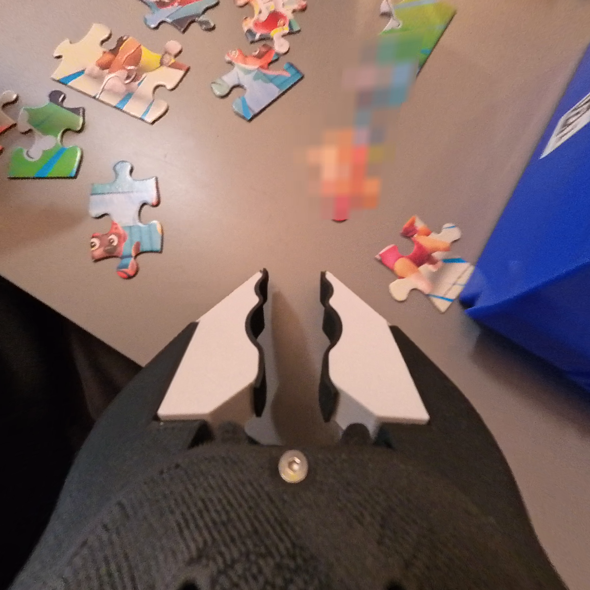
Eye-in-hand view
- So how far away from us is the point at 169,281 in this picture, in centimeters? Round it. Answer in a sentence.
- From the viewpoint of this photo, the point at 169,281 is 16 cm away.
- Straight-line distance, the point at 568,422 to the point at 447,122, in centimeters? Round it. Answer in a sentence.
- The segment joining the point at 568,422 and the point at 447,122 has a length of 22 cm.
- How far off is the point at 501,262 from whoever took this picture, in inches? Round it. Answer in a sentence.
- The point at 501,262 has a depth from the camera of 5 in.
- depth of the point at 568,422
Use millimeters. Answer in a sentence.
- The point at 568,422 has a depth from the camera of 155 mm.
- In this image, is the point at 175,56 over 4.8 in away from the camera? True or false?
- True.
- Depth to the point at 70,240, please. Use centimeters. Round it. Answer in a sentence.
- From the lens, the point at 70,240 is about 17 cm away.
